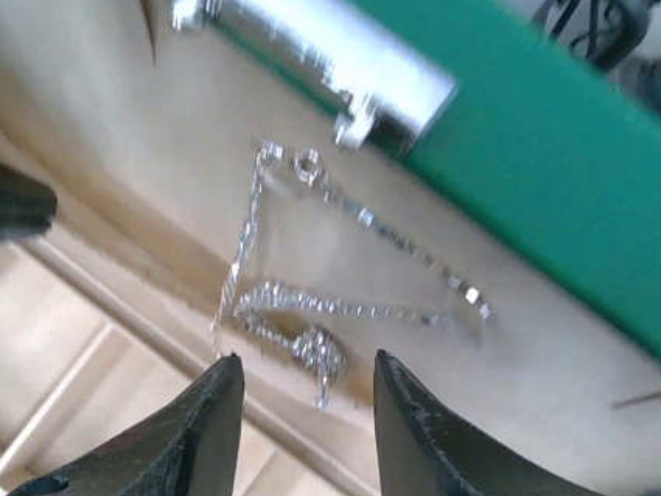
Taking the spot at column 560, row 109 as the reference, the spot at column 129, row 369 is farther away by 165 mm.
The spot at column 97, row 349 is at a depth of 263 mm.
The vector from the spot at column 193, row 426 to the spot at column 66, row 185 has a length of 139 mm.
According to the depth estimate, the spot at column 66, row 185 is 206 mm from the camera.
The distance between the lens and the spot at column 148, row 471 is 76 mm.
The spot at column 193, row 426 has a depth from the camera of 95 mm.
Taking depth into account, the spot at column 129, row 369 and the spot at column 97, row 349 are 17 mm apart.
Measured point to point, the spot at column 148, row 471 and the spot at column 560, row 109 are 83 mm apart.
